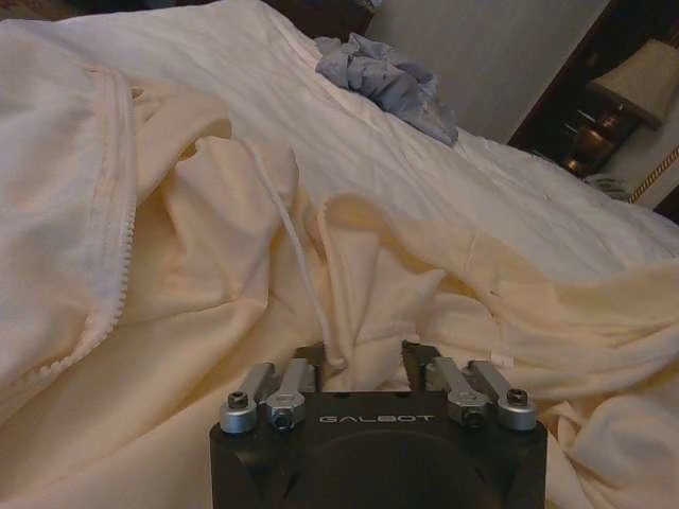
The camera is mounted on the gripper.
Would you say the clothes at [213, 234] or the grey garment at [387, 86] is farther from the camera? Reply in plain English.
The grey garment is the farther one.

Would you say the spot at pixel [33, 172] or the spot at pixel [615, 438] is farther from the camera? Reply in plain English.
The spot at pixel [615, 438] is the farther one.

Would you say the spot at pixel [547, 68] or the spot at pixel [68, 245] is farther from the camera? Reply in plain English.
The spot at pixel [547, 68] is the farther one.

Would you say the spot at pixel [416, 82] or the spot at pixel [129, 163] is farther from the camera? Reply in plain English.
The spot at pixel [416, 82] is the farther one.

does the spot at pixel [301, 41] exceed 170 cm in distance from the camera
Return a boolean.
False

